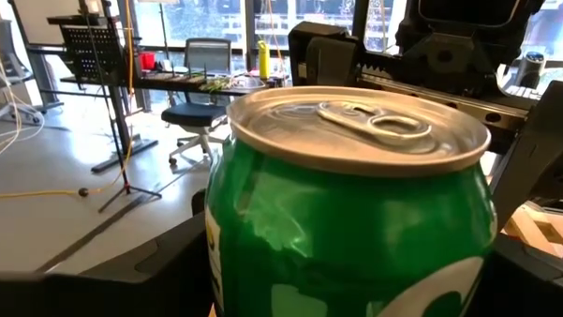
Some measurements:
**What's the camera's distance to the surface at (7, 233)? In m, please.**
Estimated at 1.825 meters.

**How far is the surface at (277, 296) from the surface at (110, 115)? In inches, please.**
110.0 inches or so.

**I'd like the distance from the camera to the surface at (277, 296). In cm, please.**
Its depth is about 6.0 centimeters.

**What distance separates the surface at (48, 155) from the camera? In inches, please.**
112.6 inches.

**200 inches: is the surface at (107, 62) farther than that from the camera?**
No

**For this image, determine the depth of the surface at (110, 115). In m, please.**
Depth: 2.460 meters.

